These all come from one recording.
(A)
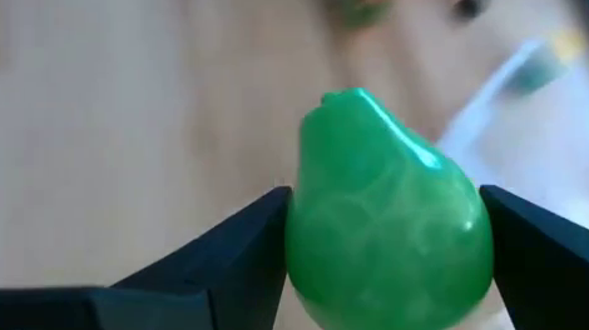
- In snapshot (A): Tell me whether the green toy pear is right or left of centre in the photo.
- Right.
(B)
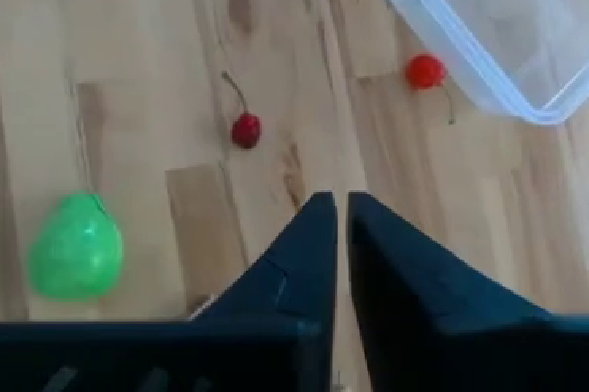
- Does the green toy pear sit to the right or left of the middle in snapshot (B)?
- Left.
